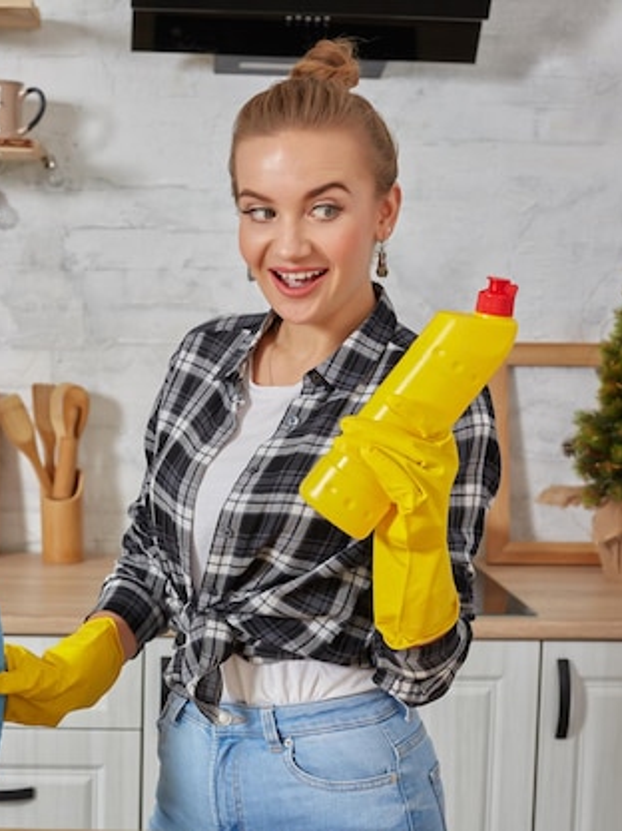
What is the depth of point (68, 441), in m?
2.943
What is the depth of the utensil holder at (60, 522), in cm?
292.4
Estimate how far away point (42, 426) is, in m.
2.979
